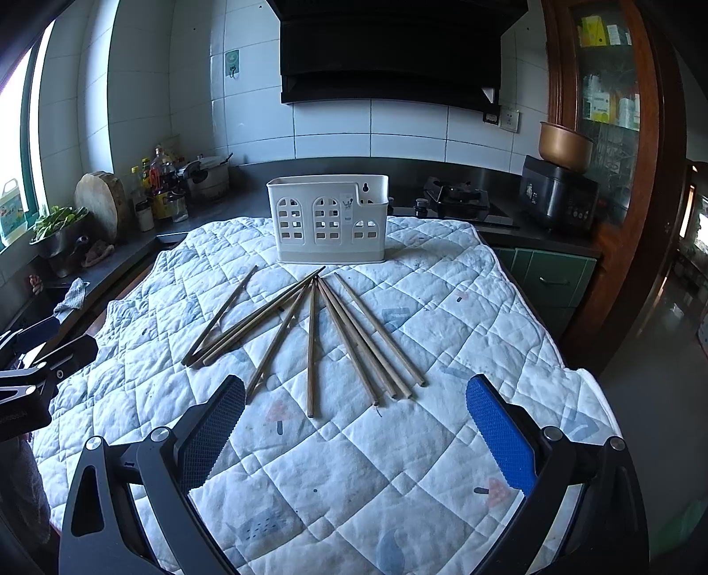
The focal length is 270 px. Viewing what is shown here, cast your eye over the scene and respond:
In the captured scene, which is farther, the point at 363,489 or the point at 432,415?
the point at 432,415

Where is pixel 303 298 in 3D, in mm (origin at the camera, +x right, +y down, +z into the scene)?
(-70, -4, 380)

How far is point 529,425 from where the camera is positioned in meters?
0.067

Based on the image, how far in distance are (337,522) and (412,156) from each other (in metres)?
1.214

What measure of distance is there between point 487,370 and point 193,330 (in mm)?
370

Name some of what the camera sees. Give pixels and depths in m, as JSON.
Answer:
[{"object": "chopsticks", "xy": [311, 336], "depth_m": 0.311}, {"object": "caddy", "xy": [330, 224], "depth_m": 0.425}]

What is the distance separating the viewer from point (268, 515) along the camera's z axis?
0.153 meters

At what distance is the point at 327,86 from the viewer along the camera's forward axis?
824 millimetres

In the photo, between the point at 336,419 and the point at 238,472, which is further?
the point at 336,419

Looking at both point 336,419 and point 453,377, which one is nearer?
point 336,419

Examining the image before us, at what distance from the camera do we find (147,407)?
21.9 cm

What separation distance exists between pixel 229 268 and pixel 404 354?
1.135ft

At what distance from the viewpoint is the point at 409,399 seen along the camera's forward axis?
0.249 m

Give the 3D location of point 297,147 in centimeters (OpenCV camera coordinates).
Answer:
(-24.2, -67.1, 103.5)

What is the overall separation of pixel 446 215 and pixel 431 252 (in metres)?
0.351

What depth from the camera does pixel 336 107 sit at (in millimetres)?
926

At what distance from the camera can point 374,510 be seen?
161mm

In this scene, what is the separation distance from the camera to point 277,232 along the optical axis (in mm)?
443
